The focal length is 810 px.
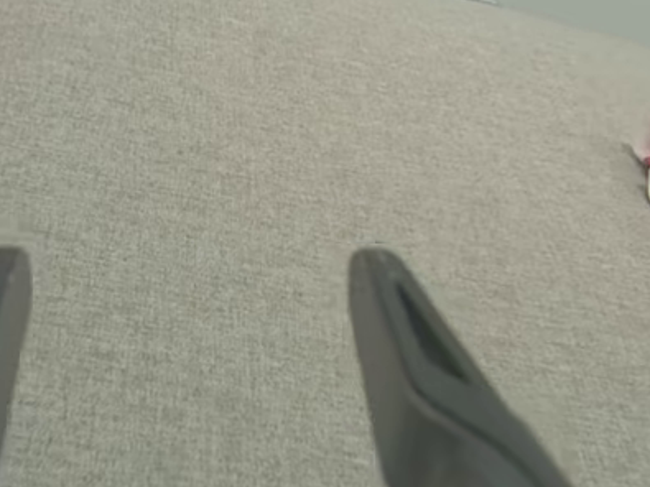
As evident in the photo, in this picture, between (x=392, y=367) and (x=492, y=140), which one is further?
(x=492, y=140)

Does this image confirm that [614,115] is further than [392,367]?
Yes

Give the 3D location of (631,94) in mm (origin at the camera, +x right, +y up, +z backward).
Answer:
(131, 66, -381)

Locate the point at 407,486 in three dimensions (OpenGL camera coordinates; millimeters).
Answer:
(9, -27, -92)

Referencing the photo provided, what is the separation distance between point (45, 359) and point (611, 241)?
0.19 m

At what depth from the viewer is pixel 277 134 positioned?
10.54 inches

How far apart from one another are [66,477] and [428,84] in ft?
0.72

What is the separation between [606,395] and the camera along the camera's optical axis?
0.24 meters

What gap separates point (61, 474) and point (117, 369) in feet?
0.10

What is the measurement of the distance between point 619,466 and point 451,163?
11.2cm

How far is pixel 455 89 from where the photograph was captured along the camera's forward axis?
330 mm

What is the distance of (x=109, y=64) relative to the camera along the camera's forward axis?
0.865 ft

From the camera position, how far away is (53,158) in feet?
0.73

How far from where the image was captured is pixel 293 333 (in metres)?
0.21

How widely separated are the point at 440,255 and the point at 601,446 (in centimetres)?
6.7

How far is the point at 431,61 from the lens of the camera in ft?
1.13

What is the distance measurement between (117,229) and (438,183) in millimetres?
115

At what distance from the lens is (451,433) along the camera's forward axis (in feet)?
0.28

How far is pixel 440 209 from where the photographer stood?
269 millimetres

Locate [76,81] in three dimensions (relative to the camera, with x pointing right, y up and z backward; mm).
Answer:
(-80, 53, -250)
